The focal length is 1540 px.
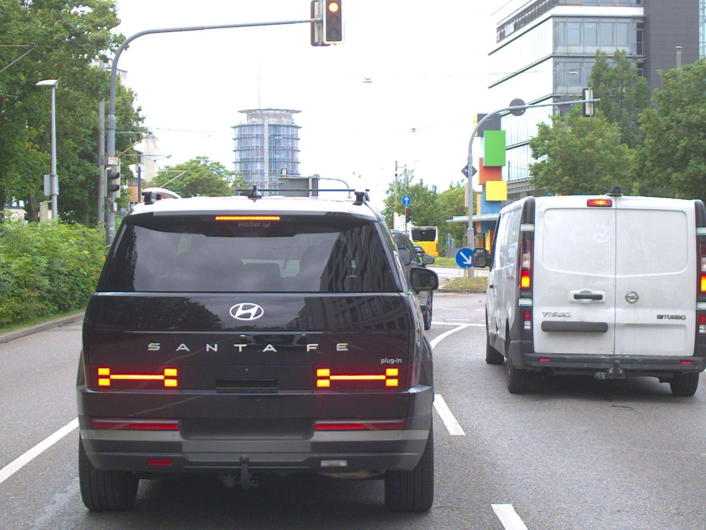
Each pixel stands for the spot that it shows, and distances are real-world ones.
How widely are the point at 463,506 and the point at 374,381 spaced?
183 centimetres

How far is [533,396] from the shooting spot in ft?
49.3

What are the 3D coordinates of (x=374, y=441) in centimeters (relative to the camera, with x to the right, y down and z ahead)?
(10, 83, 733)

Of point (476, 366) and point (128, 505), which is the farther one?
point (476, 366)

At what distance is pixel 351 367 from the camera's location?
7.31 meters

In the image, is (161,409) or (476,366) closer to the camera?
(161,409)

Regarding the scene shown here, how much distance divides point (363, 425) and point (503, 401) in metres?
7.47

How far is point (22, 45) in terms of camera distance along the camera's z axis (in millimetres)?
46857

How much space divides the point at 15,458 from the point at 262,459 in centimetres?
381

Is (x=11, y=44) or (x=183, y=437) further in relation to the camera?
(x=11, y=44)

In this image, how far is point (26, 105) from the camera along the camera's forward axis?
178 ft

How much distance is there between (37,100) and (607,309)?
4254 cm

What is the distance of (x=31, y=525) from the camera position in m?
8.27

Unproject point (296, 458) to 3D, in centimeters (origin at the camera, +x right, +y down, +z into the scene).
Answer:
(-27, 91, 735)

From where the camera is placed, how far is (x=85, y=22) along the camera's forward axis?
52.7 m

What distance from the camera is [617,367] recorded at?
14.2 metres

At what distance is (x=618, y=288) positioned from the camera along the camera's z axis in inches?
560

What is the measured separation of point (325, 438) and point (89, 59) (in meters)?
56.2

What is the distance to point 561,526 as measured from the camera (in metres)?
8.38

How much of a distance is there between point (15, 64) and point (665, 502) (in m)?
43.0

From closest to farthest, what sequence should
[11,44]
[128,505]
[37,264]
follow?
[128,505] < [37,264] < [11,44]

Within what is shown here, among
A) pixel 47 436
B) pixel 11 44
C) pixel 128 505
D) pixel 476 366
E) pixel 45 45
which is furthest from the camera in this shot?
pixel 45 45

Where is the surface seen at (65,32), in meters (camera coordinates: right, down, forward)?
(-9.40, -7.54, 50.30)
